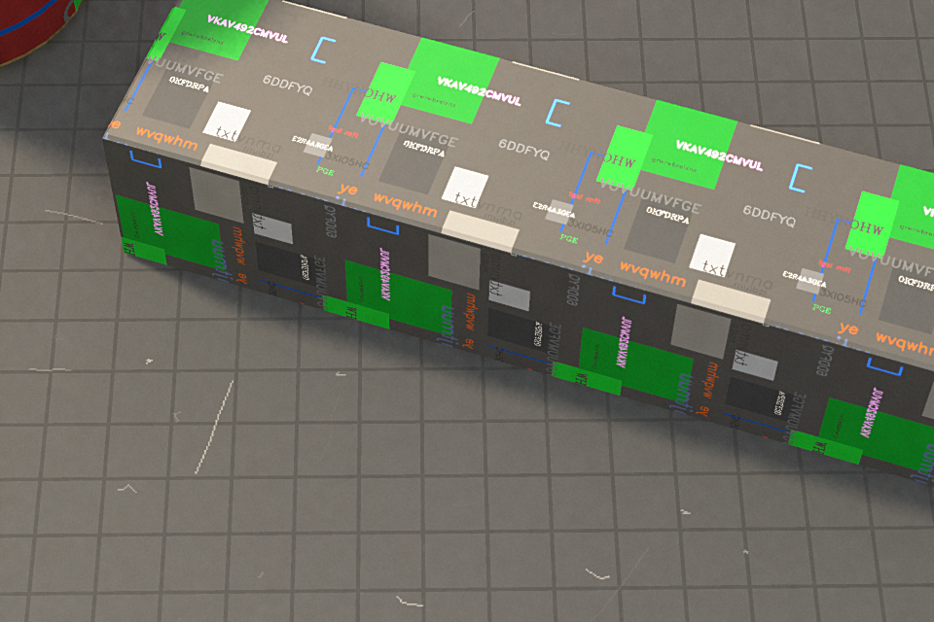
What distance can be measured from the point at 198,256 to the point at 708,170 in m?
0.11

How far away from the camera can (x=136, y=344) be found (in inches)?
19.13

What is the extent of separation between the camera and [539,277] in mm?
454

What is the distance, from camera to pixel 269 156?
0.46 m

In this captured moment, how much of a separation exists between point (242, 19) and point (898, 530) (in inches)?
6.82

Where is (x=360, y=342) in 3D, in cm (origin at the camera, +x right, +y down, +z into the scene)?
(-2.3, 0.7, 48.7)

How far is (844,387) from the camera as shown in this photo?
0.45 m

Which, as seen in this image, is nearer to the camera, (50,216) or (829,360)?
(829,360)

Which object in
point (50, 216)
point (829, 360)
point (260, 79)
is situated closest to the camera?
point (829, 360)

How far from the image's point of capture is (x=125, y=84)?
52.6 centimetres

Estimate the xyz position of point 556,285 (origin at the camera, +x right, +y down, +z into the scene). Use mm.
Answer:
(18, -5, 454)

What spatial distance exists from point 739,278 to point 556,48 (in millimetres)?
108

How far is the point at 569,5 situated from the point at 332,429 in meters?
0.13

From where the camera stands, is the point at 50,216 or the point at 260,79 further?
the point at 50,216

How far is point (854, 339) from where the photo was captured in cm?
43.9

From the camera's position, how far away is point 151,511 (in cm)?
46.3

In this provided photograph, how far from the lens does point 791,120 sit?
52.3cm

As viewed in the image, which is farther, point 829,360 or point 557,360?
point 557,360

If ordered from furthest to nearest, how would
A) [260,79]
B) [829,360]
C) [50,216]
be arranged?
[50,216], [260,79], [829,360]

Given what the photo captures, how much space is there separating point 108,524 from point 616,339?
0.11 meters

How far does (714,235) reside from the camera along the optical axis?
0.45 meters

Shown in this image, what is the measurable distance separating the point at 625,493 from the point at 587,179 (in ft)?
0.21

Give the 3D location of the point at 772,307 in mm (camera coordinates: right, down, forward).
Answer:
(59, -1, 443)
